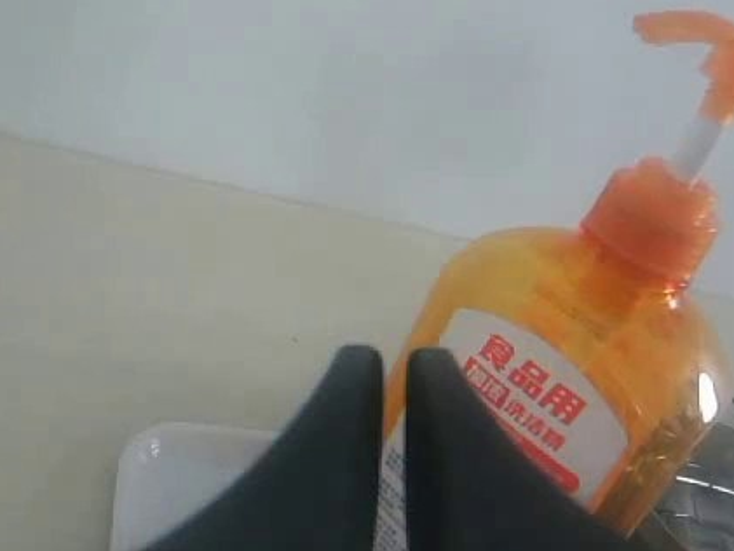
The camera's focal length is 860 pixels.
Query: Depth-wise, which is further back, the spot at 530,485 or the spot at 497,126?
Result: spot at 497,126
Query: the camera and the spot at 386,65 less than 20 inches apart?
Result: Nope.
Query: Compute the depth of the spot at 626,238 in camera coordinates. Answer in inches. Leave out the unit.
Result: 9.6
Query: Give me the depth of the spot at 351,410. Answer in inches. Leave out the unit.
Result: 3.8
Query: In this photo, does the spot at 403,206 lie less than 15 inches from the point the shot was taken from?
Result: Nope.
